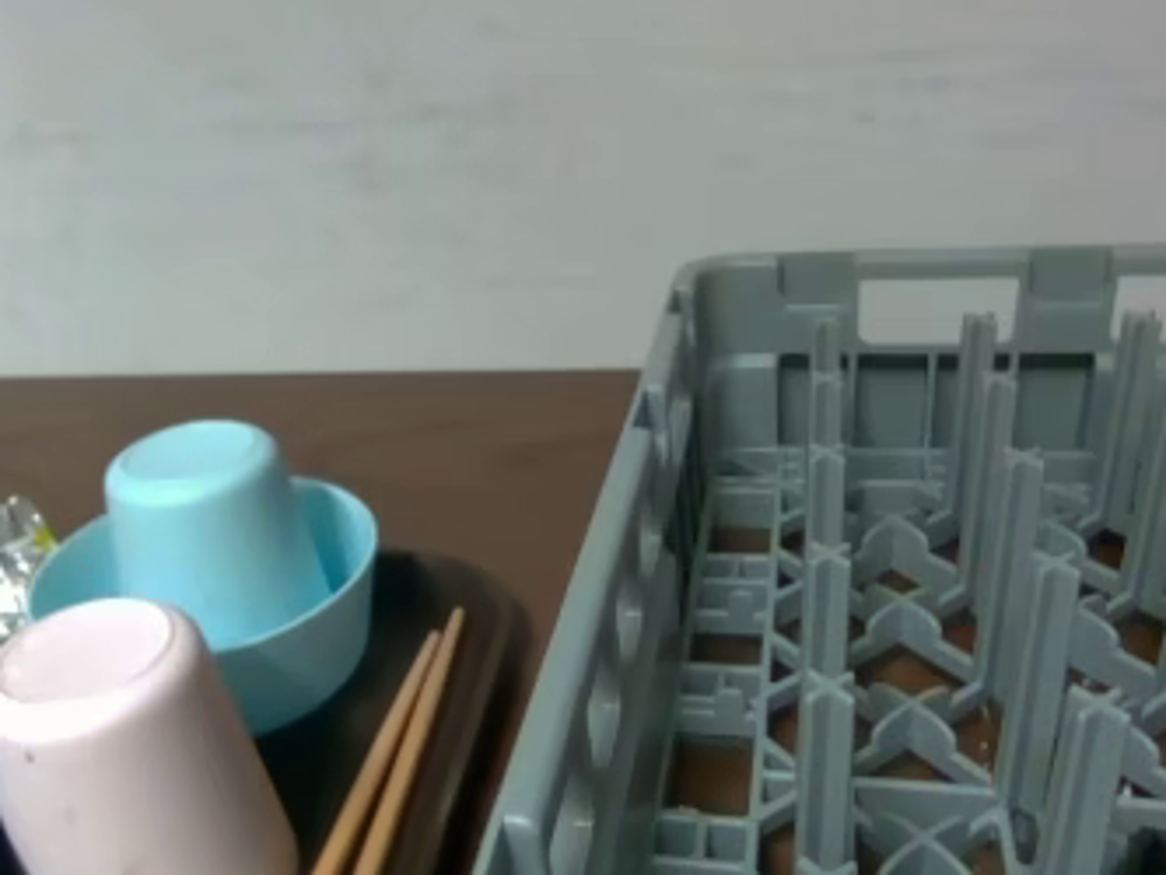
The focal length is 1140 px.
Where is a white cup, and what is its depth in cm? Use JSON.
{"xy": [138, 806], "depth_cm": 27.0}
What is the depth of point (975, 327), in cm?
41.1
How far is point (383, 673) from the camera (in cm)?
39.5
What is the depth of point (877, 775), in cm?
32.4
